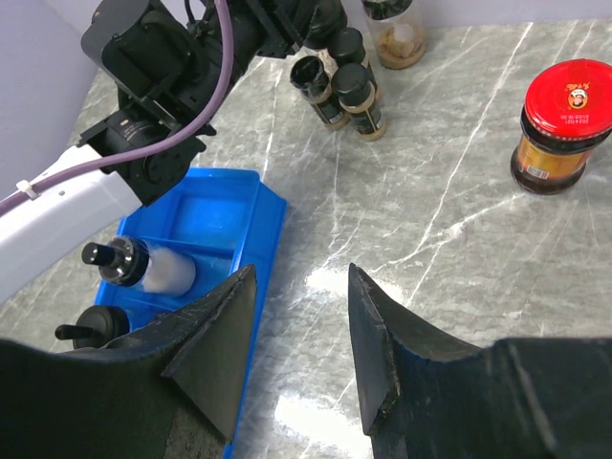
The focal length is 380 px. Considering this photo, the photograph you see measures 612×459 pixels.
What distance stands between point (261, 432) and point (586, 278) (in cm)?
38.1

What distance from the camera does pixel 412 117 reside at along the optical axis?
473mm

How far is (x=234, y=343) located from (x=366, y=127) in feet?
1.281

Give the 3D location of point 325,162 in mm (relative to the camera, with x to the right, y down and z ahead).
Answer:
(17, -87, 502)

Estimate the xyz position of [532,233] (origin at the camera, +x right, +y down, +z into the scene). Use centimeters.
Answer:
(22.7, 0.6, 38.6)

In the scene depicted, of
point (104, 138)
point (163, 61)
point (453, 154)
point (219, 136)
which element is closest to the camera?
point (163, 61)

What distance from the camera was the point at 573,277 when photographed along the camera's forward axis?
36.2 centimetres

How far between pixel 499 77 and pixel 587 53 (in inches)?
3.56

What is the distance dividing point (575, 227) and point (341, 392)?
29.6 cm

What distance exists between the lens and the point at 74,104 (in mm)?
754

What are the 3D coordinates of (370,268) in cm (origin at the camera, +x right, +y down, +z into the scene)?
(6.7, 4.7, 44.0)

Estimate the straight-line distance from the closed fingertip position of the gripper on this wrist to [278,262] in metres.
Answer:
0.341

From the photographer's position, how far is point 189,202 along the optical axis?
22.22 inches

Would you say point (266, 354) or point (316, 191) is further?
point (316, 191)

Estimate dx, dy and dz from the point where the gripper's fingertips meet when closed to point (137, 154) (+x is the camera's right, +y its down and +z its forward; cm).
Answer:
(-13.5, -7.7, 15.1)

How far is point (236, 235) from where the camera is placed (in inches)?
20.32

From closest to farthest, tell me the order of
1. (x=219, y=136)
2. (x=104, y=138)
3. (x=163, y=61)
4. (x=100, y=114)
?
(x=163, y=61) → (x=104, y=138) → (x=219, y=136) → (x=100, y=114)

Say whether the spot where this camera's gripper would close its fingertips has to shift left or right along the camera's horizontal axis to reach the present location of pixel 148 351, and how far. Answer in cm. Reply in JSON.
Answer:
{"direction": "left", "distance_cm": 2.4}

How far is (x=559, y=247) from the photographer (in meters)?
0.373

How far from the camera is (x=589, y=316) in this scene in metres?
0.348

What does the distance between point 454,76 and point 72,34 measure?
0.729 meters

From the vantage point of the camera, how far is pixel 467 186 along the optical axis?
0.424 meters

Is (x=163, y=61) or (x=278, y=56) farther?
(x=278, y=56)

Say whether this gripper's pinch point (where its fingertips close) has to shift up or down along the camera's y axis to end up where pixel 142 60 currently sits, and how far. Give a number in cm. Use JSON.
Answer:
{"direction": "up", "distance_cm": 14.4}

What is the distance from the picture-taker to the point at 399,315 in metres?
0.094

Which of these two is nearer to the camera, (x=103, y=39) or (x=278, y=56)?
(x=103, y=39)

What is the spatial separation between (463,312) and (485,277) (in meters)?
0.043
